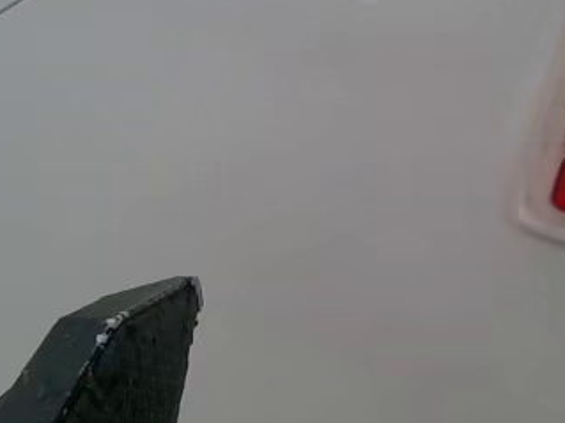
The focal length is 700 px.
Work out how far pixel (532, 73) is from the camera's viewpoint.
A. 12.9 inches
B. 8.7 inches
B
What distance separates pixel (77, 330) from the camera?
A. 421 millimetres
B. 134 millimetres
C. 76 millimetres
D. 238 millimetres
C
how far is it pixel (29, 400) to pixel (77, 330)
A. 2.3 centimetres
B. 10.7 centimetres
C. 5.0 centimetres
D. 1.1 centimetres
D
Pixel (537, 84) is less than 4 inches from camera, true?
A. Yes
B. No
B
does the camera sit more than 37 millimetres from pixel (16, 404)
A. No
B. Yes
B
